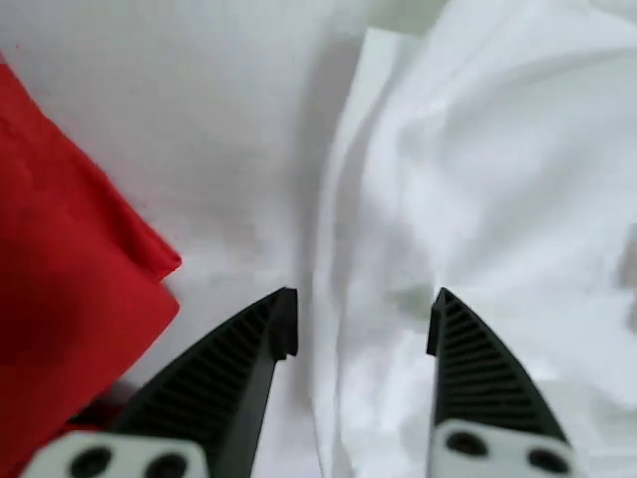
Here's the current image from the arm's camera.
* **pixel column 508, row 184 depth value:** 12.5 centimetres.
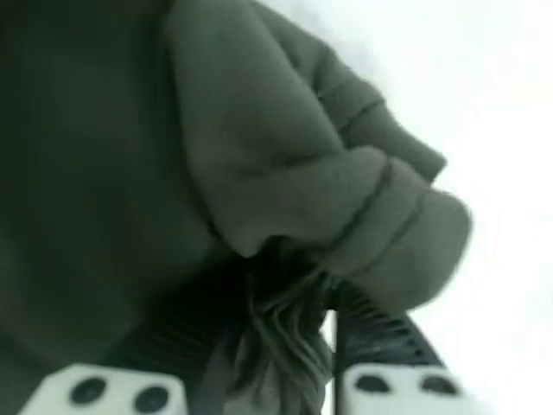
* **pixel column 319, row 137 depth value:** 8.5 centimetres.
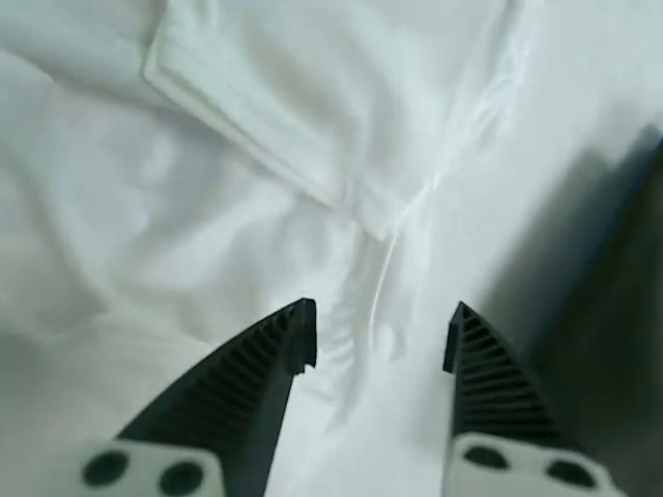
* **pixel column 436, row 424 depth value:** 22.4 centimetres.
